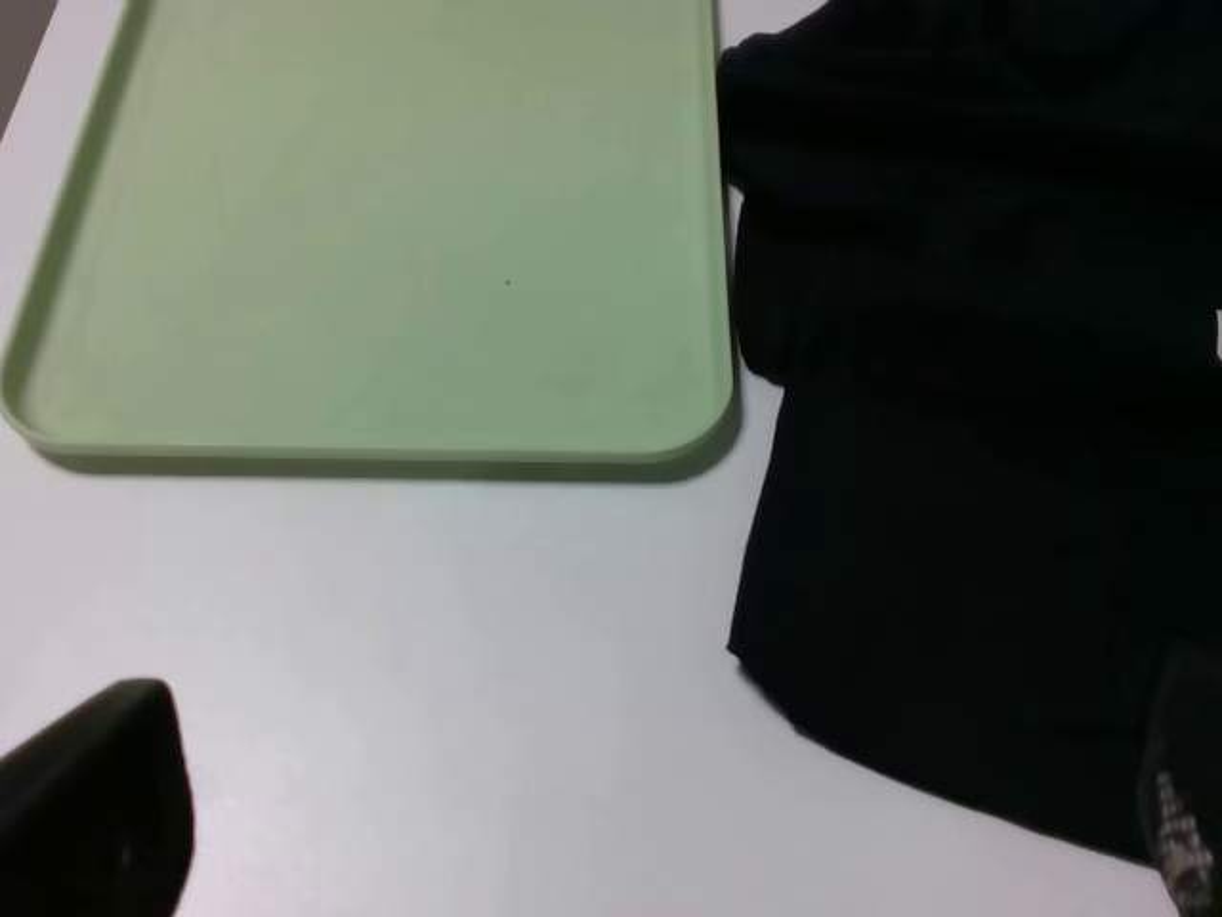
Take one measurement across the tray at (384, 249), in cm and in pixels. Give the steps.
Real size ~ 25.6 cm
Opposite edges: (44, 240), (726, 240)
Size in pixels = 726 - 44 = 682 px
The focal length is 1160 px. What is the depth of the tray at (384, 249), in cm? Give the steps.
Depth = focal length * real size / size in pixels = 1160 * 25.6 / 682 = 43.5 cm
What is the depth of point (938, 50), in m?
0.50
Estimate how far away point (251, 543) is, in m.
0.38
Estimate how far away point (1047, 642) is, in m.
0.36
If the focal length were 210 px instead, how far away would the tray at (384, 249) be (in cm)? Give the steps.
Depth = focal length * real size / size in pixels = 210 * 25.6 / 682 = 7.9 cm
